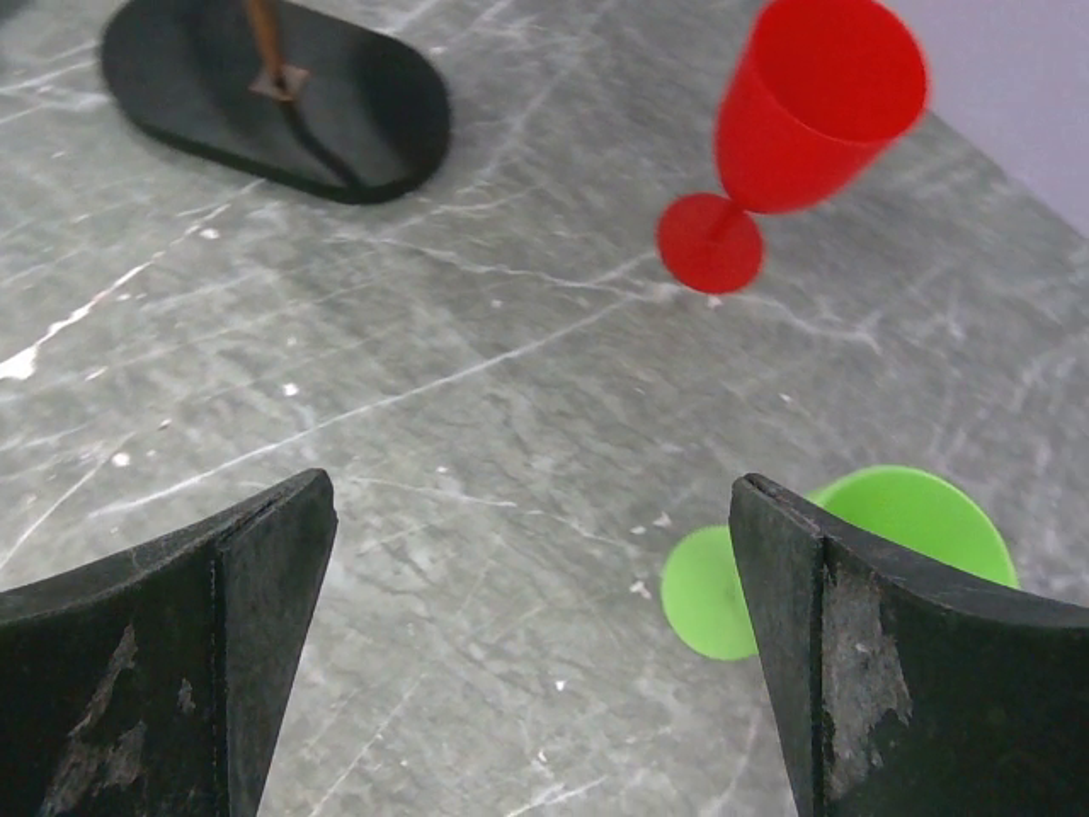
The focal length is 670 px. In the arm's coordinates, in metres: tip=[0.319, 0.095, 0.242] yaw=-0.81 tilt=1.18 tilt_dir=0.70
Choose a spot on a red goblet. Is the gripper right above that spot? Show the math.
Red goblet: pixel (829, 80)
Spot straight below the gripper: (497, 554)
Error right in the picture ~ 0.154 m
Error up in the picture ~ 0.224 m
Picture right, in the arm's axes = (cos(yaw), sin(yaw)) = (cos(-0.81), sin(-0.81)) = (0.689, -0.724)
Picture up, in the arm's axes = (-sin(yaw), cos(yaw)) = (0.724, 0.689)
Move = error right * picture right + error up * picture up = 0.154 * (0.689, -0.724) + 0.224 * (0.724, 0.689) = (0.268, 0.043) m
Goal = tip + move = (0.319, 0.095) + (0.268, 0.043) = (0.587, 0.138) m
Distance to move = sqrt(0.268**2 + 0.043**2) = 0.271 m
Lined up (within 0.02 m)? 0.271 >= 0.02, so no
